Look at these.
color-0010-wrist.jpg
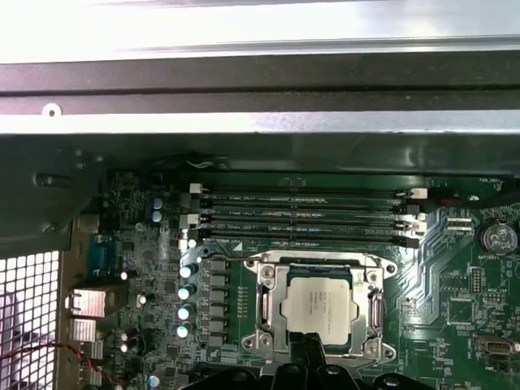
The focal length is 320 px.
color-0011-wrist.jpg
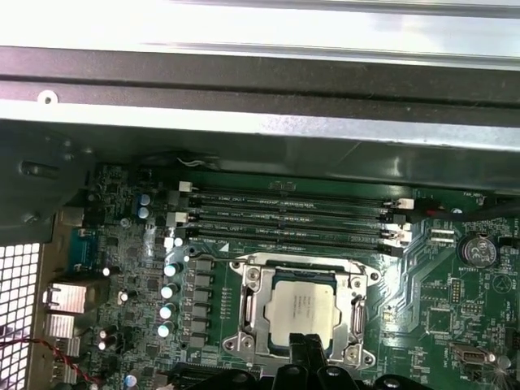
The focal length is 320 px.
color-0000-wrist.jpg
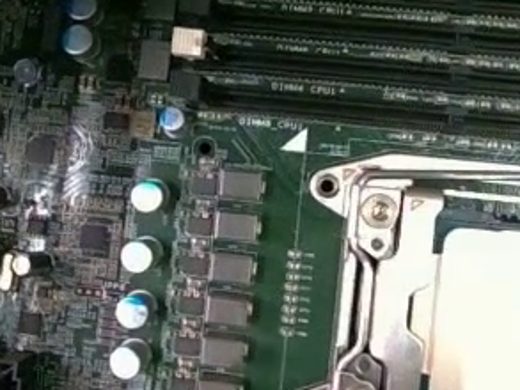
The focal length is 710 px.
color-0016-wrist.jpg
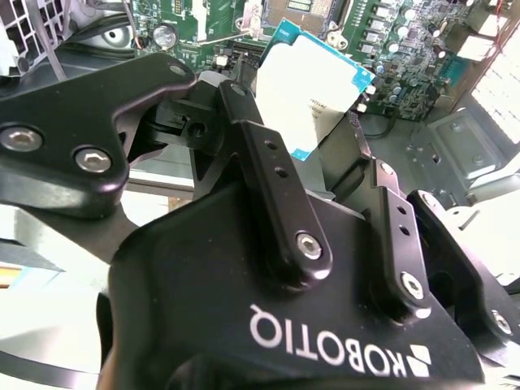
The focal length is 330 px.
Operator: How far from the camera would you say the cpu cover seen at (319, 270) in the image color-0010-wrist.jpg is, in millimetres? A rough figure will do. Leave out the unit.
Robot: 214
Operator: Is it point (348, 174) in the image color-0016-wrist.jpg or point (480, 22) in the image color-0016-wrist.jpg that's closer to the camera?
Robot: point (348, 174) in the image color-0016-wrist.jpg
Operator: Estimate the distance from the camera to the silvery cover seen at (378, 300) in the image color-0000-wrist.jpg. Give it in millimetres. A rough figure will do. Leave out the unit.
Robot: 173
